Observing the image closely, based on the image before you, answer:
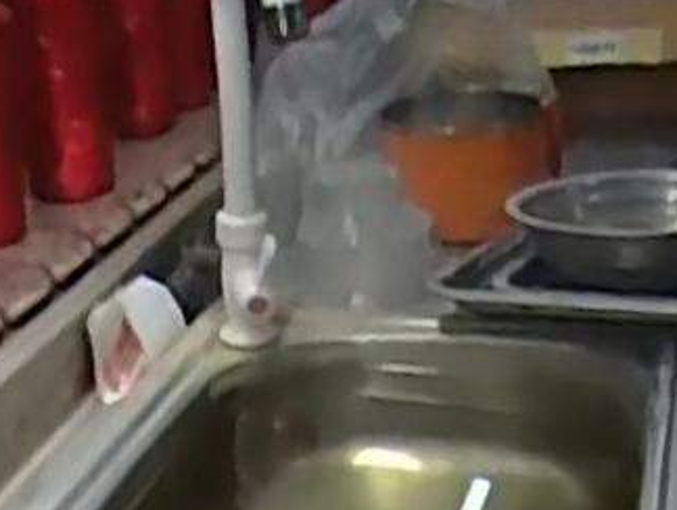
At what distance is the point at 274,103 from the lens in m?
1.096

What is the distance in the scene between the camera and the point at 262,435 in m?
0.982

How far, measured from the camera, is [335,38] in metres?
1.151

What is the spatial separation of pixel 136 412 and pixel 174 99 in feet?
1.619

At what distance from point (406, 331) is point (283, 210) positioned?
123 millimetres

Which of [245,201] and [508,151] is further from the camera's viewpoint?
[508,151]

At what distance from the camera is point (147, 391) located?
37.35 inches

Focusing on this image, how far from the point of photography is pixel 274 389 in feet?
3.177

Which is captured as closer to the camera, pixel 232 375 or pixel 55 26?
pixel 232 375

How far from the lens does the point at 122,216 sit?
44.51 inches

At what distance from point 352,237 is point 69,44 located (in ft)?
0.981

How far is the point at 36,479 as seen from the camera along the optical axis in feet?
2.748

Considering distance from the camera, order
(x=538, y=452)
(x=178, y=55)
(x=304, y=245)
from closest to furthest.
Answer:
(x=538, y=452)
(x=304, y=245)
(x=178, y=55)

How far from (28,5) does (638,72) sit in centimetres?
64.1

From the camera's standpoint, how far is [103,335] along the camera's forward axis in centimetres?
95.4

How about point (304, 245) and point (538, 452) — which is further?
point (304, 245)

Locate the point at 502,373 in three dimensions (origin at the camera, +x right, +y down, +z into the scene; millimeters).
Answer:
(112, 81, 963)

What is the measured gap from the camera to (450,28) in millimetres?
1153

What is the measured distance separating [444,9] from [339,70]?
98 millimetres

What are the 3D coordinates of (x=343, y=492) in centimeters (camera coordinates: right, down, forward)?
(0.3, 15.1, 89.9)

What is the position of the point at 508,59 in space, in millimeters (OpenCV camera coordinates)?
(151, -172, 1262)

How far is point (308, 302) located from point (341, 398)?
0.071 m

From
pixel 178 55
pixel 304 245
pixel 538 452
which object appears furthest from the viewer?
pixel 178 55
